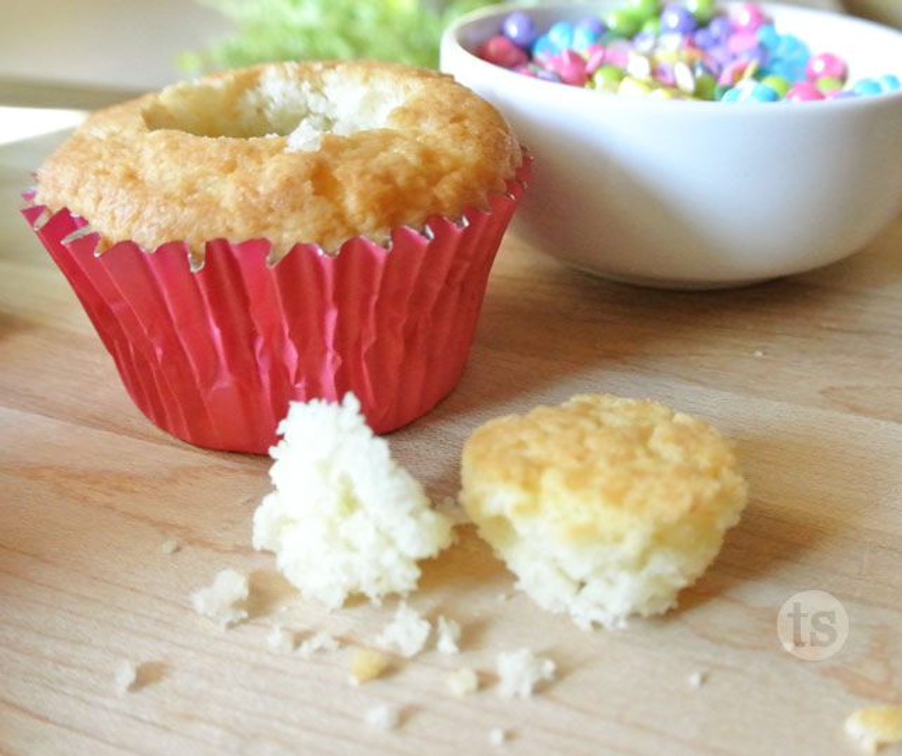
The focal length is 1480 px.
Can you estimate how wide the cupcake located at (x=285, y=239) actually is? The cupcake located at (x=285, y=239) is approximately 2.6 inches in width.
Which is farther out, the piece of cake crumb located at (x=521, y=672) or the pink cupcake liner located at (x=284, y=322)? Of the piece of cake crumb located at (x=521, y=672) and the pink cupcake liner located at (x=284, y=322), the more distant from the viewpoint is the pink cupcake liner.
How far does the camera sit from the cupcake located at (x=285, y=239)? The distance from the camera to the cupcake located at (x=285, y=239) comes out to 8.0 inches.
